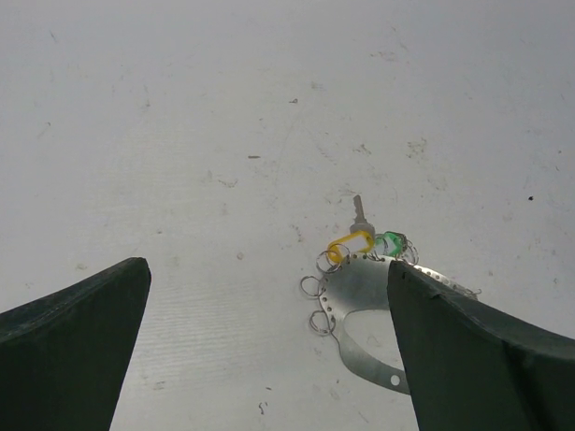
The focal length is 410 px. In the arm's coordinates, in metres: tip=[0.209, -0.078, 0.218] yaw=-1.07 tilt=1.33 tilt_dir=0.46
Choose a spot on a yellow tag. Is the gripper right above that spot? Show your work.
Yellow tag: at (356, 243)
Spot straight below the gripper: (226, 347)
Offset right in the picture ≈ 0.122 m
Offset up in the picture ≈ 0.106 m
Picture right, in the arm's axes = (cos(yaw), sin(yaw)) = (cos(-1.07), sin(-1.07)) = (0.480, -0.877)
Picture up, in the arm's axes = (-sin(yaw), cos(yaw)) = (0.877, 0.480)
Move = offset right × picture right + offset up × picture up = 0.122 × (0.480, -0.877) + 0.106 × (0.877, 0.480) = (0.152, -0.056) m
New position = tip + move = (0.209, -0.078) + (0.152, -0.056) = (0.361, -0.134) m
Length of the move = √(0.152² + (-0.056)²) = 0.162 m
Lined up (within 0.02 m)? 0.162 ≥ 0.02, so no
